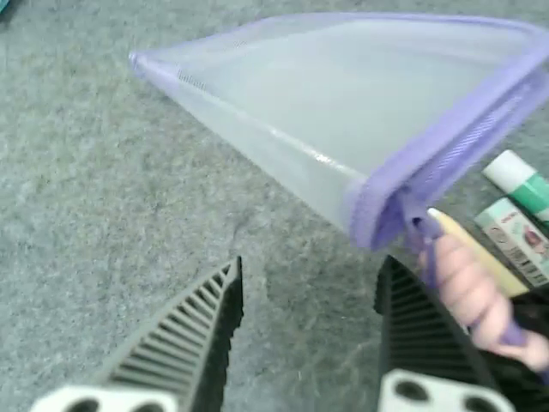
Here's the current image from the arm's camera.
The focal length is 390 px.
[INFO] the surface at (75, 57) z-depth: 11.8 inches
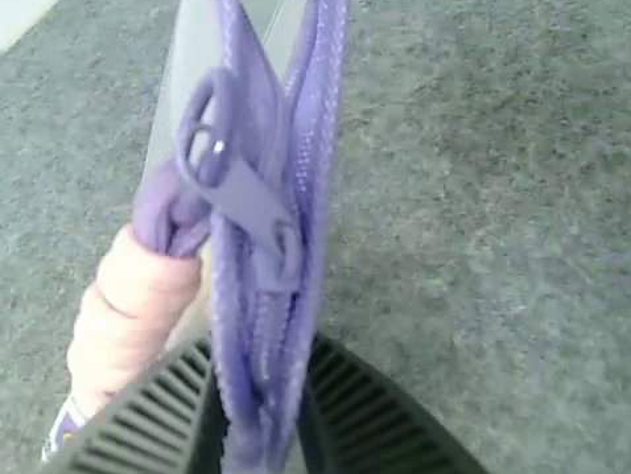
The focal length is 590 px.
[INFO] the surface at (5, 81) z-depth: 17.2 inches
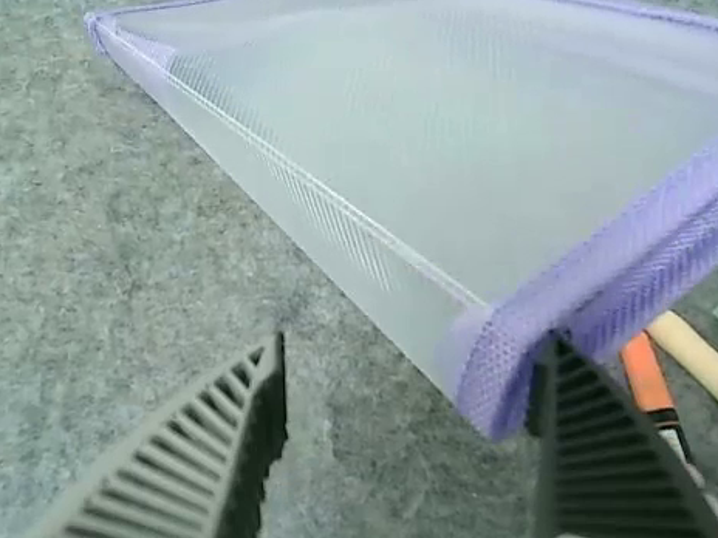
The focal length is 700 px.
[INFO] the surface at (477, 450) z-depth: 8.5 inches
